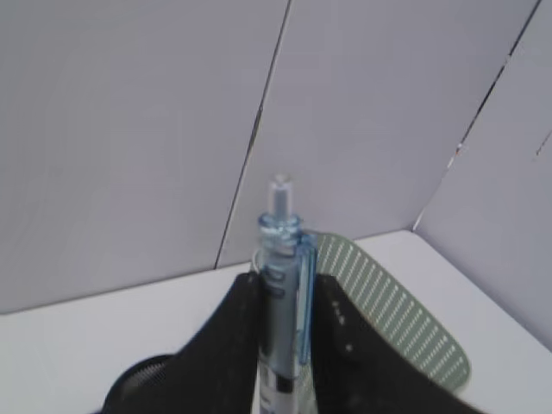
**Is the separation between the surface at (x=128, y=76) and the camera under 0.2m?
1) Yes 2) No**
2) No

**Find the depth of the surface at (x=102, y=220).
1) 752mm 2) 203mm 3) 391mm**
3) 391mm

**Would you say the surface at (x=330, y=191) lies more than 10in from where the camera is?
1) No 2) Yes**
2) Yes

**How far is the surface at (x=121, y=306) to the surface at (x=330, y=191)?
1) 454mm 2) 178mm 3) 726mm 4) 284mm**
4) 284mm

